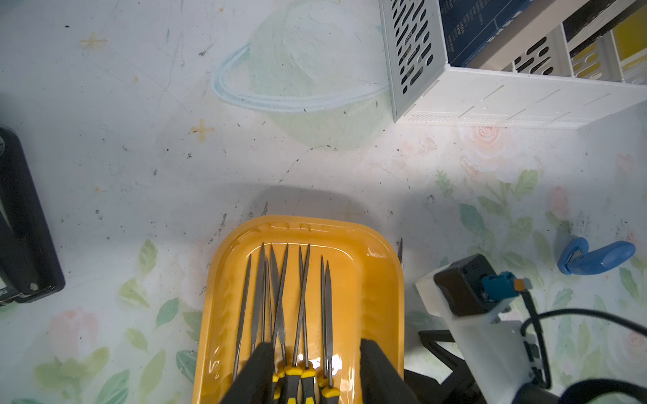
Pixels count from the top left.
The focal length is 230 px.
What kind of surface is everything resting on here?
Everything rests on a pale, slightly marked surface decorated with leaves, flowers and a ringed planet.
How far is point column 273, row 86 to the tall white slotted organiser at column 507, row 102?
28.4 centimeters.
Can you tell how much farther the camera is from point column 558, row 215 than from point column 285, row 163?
7.6 centimeters.
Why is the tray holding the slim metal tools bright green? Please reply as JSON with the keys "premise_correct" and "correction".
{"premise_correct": false, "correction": "The tray holding the slim metal tools is yellow-orange, not green."}
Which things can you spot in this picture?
I can see a shallow tray of slim metal tools, a white slotted holder with items in it, a black object at the left edge, a blue plastic object, a white and black device with cables, and dark gripper fingers.
